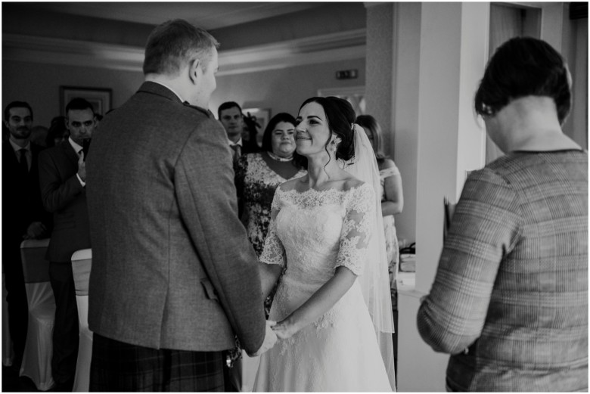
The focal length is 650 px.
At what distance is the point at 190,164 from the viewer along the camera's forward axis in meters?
1.60

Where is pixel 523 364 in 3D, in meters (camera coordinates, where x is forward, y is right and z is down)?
(1.31, 0.46, 0.34)

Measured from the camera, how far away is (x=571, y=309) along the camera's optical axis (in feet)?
4.32

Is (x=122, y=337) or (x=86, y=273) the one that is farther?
(x=86, y=273)

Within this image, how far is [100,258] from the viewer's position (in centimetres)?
170

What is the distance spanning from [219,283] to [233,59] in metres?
8.86

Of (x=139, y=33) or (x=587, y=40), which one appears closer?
(x=587, y=40)

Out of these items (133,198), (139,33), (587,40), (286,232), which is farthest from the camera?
(139,33)

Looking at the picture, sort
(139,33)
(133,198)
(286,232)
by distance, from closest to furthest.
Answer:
1. (133,198)
2. (286,232)
3. (139,33)

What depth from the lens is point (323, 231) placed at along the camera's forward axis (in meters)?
2.31

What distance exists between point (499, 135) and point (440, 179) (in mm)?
1718

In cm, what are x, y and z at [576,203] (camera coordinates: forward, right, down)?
(130, 57, 1)

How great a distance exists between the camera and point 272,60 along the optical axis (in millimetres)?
9391

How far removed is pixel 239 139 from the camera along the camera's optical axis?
17.9ft

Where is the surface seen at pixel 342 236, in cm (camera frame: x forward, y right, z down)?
(229, 17, 14)

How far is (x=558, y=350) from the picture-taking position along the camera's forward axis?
4.31 ft

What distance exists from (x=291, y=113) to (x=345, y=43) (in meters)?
1.46

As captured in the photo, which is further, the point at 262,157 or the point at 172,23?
the point at 262,157

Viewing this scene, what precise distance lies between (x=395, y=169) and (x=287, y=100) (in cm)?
488

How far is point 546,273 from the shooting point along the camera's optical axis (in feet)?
4.23

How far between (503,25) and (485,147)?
2.17 feet

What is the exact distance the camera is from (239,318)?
1.71 metres

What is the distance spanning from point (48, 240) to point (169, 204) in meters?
2.93
